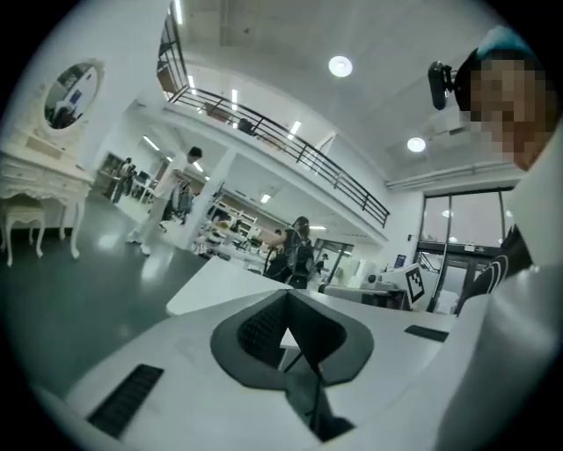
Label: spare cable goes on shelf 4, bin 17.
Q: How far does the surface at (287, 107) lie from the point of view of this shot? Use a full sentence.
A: The surface at (287, 107) lies at roughly 4.06 m from the camera.
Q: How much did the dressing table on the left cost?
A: The photo doesn't show what the dressing table cost, so I can't tell.
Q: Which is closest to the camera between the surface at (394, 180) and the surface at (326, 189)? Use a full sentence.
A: Of the surface at (394, 180) and the surface at (326, 189), the lower depth value goes to the surface at (326, 189).
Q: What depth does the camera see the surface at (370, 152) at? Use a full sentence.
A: Looking through the camera, the surface at (370, 152) is about 3.98 m away.
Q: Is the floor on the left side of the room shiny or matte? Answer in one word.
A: Shiny
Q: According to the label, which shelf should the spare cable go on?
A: The spare cable should go on shelf 4.
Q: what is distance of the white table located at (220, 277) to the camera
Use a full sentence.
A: The white table located at (220, 277) lies at roughly 0.66 m from the camera.
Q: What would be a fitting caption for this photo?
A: A fisheye view of a bright, open workspace with people and an upper balcony.
